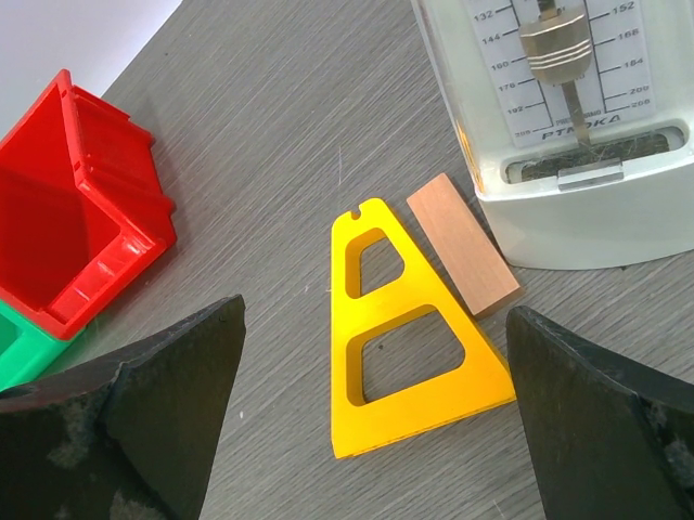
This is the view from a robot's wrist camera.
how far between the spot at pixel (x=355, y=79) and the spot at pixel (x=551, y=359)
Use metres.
0.259

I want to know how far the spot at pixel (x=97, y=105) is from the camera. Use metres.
0.388

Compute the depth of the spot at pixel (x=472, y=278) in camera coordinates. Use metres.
0.218

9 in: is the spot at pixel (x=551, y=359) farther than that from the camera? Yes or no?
No

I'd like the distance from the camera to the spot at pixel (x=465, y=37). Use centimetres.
12.1

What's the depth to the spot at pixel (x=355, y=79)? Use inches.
12.5

